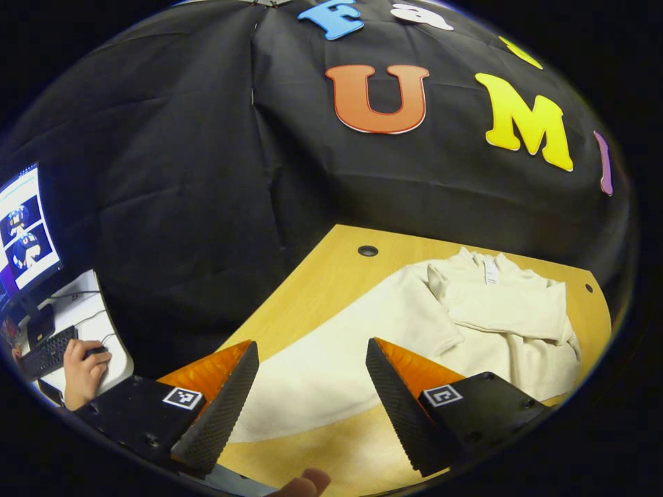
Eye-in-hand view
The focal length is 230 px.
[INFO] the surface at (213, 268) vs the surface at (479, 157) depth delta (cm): 25.1
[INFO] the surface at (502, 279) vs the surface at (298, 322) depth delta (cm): 7.8
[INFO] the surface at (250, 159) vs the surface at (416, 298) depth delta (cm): 29.6
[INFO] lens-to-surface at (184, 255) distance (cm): 63.4
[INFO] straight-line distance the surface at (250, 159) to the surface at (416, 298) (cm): 69.7
